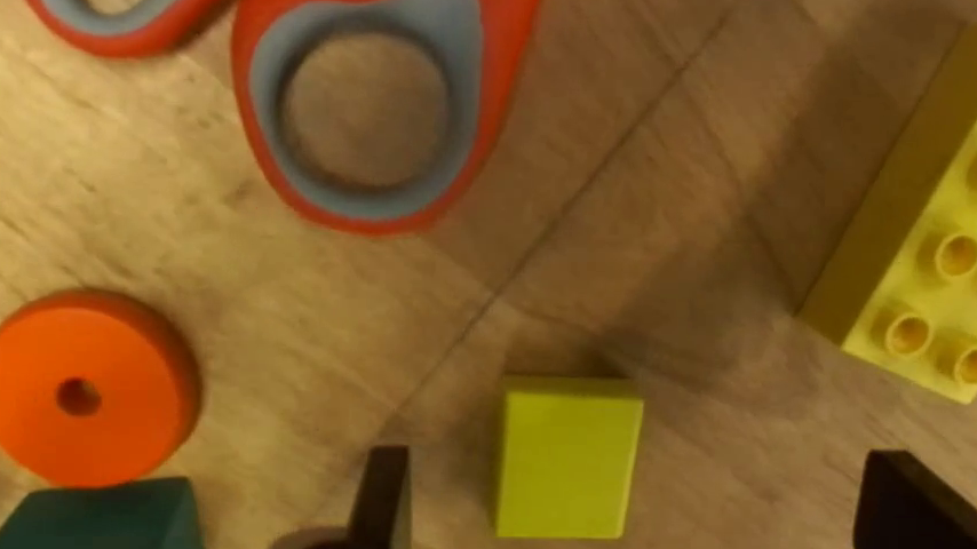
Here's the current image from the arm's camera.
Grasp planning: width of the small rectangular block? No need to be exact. 0.03m
